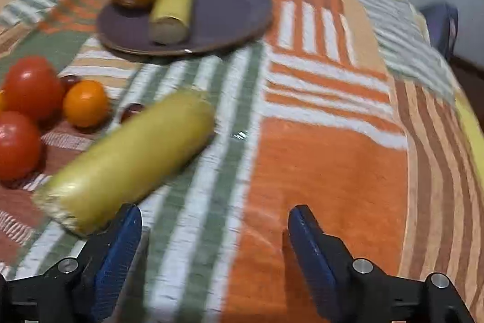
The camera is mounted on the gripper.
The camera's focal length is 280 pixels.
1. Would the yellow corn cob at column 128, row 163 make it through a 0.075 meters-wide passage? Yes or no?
Yes
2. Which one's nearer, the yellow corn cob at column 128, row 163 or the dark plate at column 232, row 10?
The yellow corn cob
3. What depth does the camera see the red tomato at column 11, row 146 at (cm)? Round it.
14 centimeters
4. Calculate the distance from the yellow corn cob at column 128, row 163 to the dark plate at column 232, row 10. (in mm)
218 millimeters
